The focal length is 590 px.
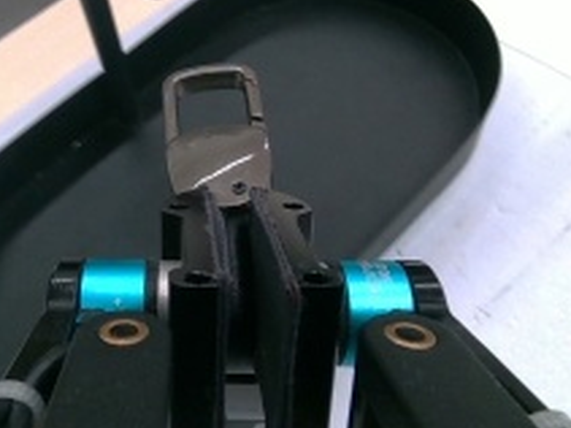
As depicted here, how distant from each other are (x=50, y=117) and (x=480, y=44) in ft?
0.681

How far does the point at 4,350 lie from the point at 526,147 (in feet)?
0.819

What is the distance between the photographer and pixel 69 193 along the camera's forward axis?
27.6cm

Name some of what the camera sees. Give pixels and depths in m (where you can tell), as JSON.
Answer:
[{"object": "dark metal clasp", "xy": [217, 142]}, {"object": "black oval tray", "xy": [391, 90], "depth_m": 0.305}]

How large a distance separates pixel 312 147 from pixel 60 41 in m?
0.188

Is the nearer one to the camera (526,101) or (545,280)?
(545,280)

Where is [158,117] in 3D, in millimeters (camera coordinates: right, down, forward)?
(-66, -50, 299)

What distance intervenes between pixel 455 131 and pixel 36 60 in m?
0.249

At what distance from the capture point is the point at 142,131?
29.5 centimetres

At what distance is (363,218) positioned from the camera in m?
0.269

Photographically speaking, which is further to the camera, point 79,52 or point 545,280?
point 79,52

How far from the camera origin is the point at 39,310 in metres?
0.246

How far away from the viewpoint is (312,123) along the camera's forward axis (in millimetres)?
296

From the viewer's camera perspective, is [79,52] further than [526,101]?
Yes

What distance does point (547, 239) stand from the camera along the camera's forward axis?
265 millimetres

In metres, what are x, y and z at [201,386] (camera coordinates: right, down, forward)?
(-0.011, 0.022, 0.076)

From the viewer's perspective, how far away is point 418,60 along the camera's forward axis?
1.033 ft

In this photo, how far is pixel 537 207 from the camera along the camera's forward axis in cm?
27.3
